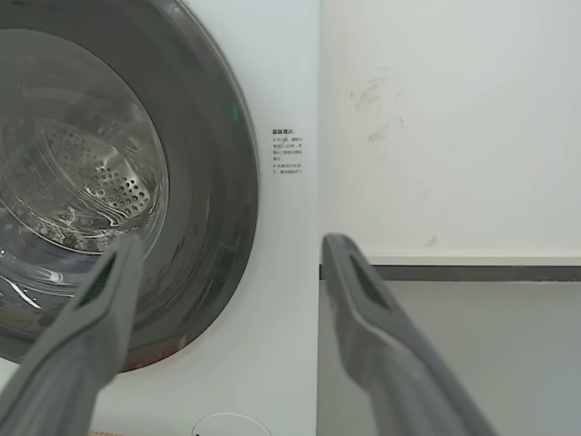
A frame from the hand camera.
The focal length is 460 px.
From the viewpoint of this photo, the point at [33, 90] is 47.0 cm away.
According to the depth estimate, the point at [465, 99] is 102.1 cm from the camera.
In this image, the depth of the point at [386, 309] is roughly 9.1 cm.
